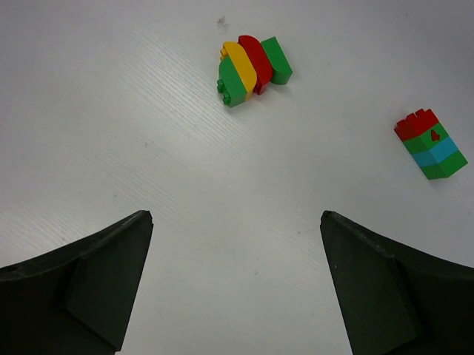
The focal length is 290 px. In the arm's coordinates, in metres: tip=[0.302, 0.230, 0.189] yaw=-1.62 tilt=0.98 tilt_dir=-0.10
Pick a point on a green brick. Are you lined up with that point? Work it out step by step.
Green brick: pixel (452, 164)
Going straight down, the gripper lands at: (224, 214)
Error right in the image ≈ 0.258 m
Error up in the image ≈ 0.056 m
Image right, in the arm's axes = (cos(yaw), sin(yaw)) = (cos(-1.62), sin(-1.62)) = (-0.049, -0.999)
Image up, in the arm's axes = (-sin(yaw), cos(yaw)) = (0.999, -0.049)
Move = error right × image right + error up × image up = 0.258 × (-0.049, -0.999) + 0.056 × (0.999, -0.049) = (0.043, -0.260) m
New position = tip + move = (0.302, 0.230) + (0.043, -0.260) = (0.345, -0.030) m
Distance to move = √(0.043² + (-0.260)²) = 0.264 m
Lined up (within 0.02 m)? 0.264 ≥ 0.02, so no
